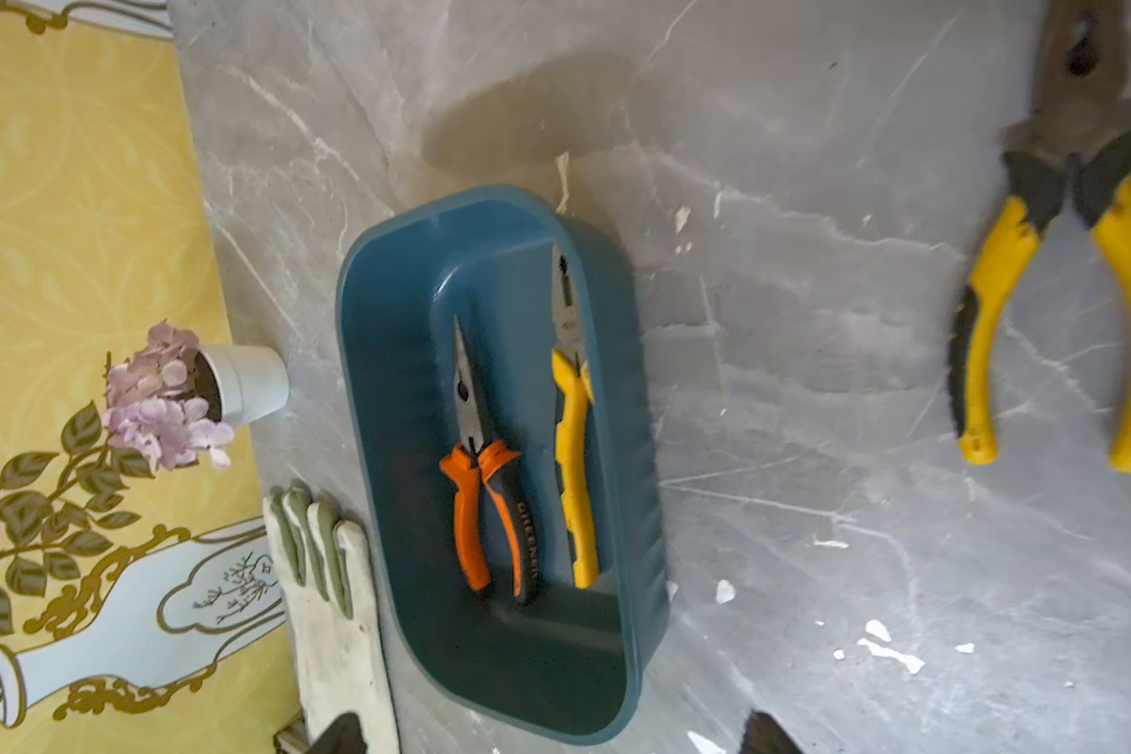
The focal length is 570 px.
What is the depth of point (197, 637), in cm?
56.1
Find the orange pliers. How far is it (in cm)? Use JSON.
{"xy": [481, 459], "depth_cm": 33.1}
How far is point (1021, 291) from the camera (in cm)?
19.5
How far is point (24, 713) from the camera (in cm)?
46.2
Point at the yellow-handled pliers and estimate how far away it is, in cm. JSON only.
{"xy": [1081, 140], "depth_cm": 17.2}
